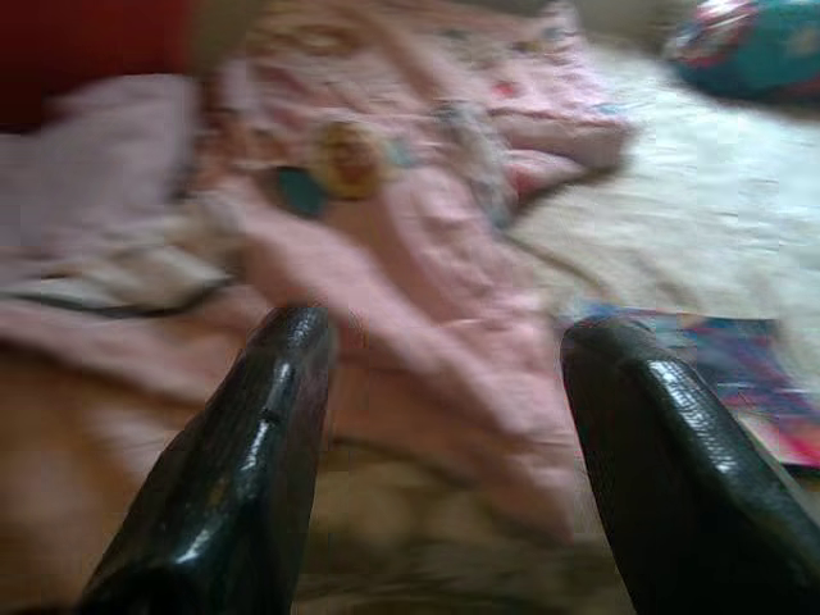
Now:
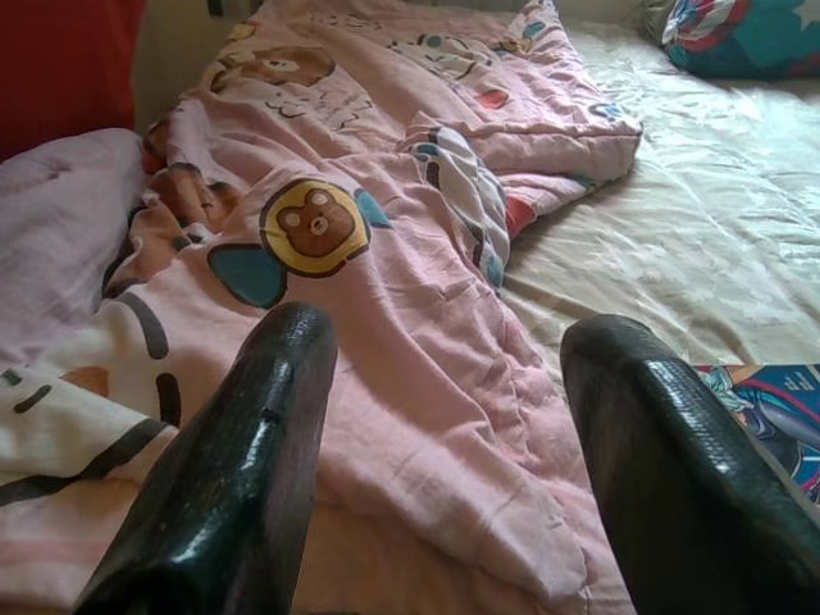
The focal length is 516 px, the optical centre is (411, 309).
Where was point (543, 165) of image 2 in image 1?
[546, 145]
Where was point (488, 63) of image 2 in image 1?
[507, 59]
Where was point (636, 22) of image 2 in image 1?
[649, 38]
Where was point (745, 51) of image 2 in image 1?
[743, 73]
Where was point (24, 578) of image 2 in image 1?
[136, 366]
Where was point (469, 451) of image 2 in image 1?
[463, 339]
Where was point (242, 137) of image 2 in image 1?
[284, 95]
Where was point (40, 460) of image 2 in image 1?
[144, 293]
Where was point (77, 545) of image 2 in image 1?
[170, 353]
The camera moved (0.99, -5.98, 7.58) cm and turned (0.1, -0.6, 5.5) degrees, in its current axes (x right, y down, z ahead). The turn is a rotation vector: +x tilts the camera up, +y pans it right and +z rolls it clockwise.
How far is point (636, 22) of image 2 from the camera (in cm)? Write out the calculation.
In image 1: (649, 38)
Lens distortion: small
With the camera's turn undone = (649, 38) rotated by (-0.1, 0.6, -5.5) degrees = (628, 16)
Parallax in x = 628 - 636 = -8 px, too small to triangulate
Depth: about 127.3 cm
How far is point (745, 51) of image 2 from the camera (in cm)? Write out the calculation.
In image 1: (743, 73)
Lens distortion: small
With the camera's turn undone = (743, 73) rotated by (-0.1, 0.6, -5.5) degrees = (726, 41)
Parallax in x = 726 - 745 = -19 px
Pixels from centre = 726 - 411 = 315 px
Depth = (focal length * move right - pixels from centre * move ahead) / parallax = (516 * 0.99 - 315 * 7.58) / (-19) = (510.84 - 2387.7) / (-19) = -1876.86 / (-19) = 98.8 cm
